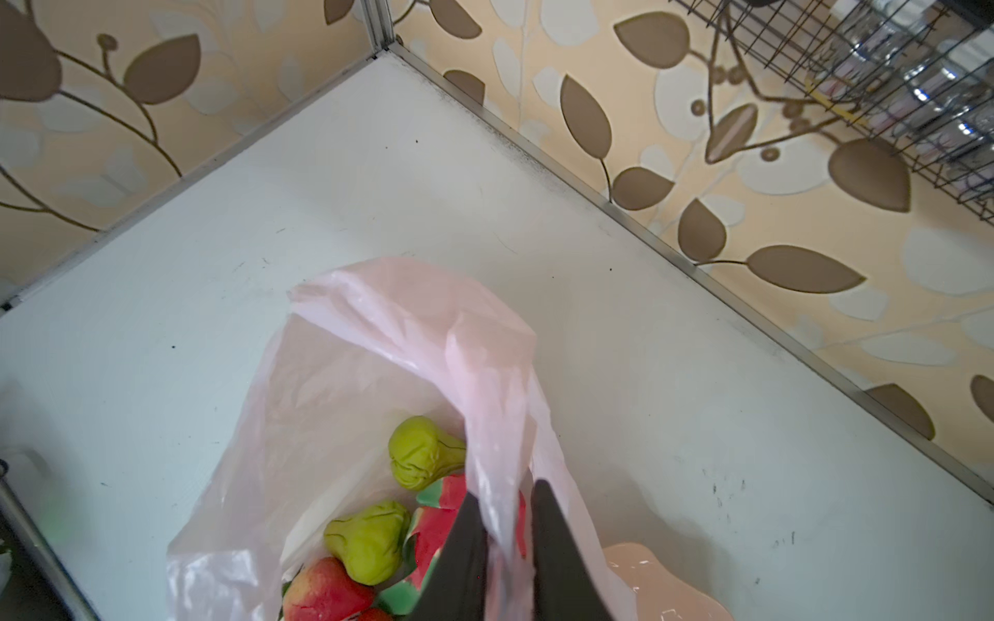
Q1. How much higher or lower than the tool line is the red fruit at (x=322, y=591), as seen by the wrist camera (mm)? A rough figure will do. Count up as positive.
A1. -265

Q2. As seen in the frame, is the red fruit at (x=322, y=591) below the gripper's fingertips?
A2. yes

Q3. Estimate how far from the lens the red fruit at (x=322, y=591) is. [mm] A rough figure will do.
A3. 311

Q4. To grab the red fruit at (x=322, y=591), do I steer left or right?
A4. left

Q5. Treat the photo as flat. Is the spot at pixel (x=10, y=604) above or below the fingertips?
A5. below

